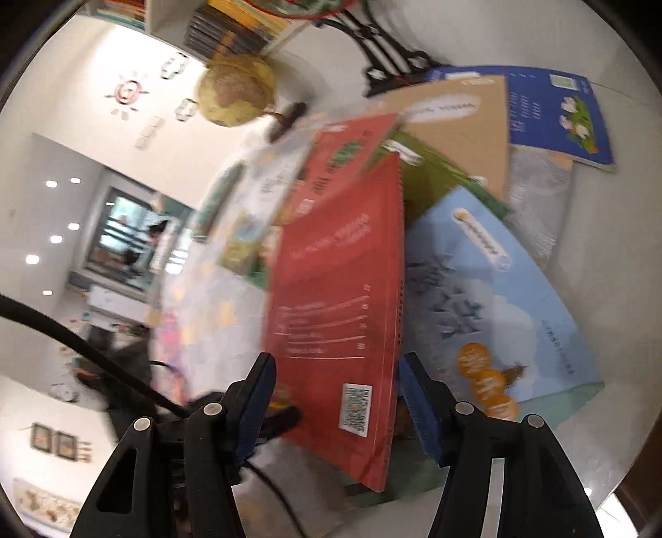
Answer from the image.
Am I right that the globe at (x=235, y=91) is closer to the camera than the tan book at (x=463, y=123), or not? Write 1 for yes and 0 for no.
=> 0
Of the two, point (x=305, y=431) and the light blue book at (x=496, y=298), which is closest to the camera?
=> The light blue book at (x=496, y=298), it seems.
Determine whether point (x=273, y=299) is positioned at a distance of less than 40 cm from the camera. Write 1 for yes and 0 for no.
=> 1
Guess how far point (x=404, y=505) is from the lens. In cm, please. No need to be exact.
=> 12 cm, roughly.
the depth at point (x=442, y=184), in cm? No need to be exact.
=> Looks like 17 cm.
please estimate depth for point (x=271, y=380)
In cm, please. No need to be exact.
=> Point (x=271, y=380) sits about 10 cm away.
